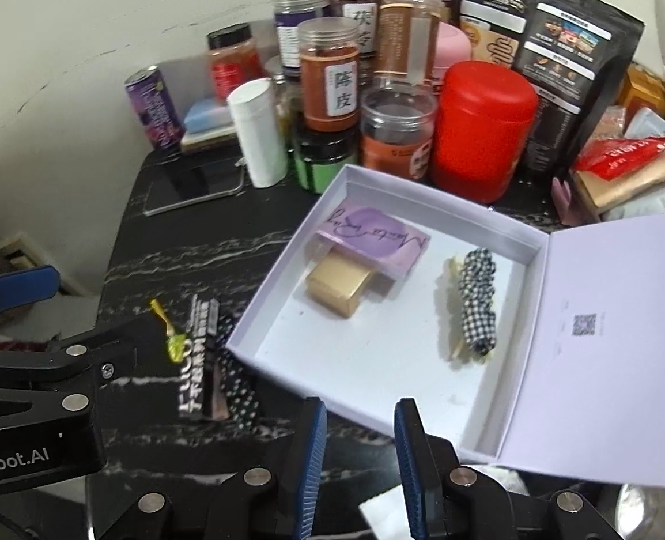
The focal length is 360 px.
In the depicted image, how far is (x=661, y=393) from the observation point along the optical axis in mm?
133

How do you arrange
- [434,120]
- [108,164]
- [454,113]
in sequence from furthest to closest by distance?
1. [108,164]
2. [434,120]
3. [454,113]

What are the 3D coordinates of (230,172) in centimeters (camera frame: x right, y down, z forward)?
(-13.7, -13.4, 45.4)

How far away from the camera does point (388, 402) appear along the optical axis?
283 millimetres

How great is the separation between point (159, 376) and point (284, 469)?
0.955ft

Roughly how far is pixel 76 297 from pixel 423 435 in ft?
3.028

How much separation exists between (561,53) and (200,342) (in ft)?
1.553

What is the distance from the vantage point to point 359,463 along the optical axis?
0.850 ft

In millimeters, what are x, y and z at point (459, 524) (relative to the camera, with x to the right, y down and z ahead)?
(27, 54, 59)

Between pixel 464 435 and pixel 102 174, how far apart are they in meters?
0.706

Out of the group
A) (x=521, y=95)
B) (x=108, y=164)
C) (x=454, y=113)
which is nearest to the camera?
(x=521, y=95)

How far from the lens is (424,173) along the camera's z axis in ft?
1.329

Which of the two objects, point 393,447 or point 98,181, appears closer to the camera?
point 393,447

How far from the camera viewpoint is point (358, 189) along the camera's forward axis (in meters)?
0.384

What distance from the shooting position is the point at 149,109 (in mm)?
431

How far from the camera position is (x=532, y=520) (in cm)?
5.5

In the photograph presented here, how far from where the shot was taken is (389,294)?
337mm

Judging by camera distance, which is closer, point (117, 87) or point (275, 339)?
point (275, 339)

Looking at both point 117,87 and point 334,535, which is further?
point 117,87

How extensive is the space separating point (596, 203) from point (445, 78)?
21.1 cm

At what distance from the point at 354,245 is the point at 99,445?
0.257 meters

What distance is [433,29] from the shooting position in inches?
10.85

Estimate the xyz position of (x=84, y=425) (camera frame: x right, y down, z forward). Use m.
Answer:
(-0.058, 0.033, 0.061)
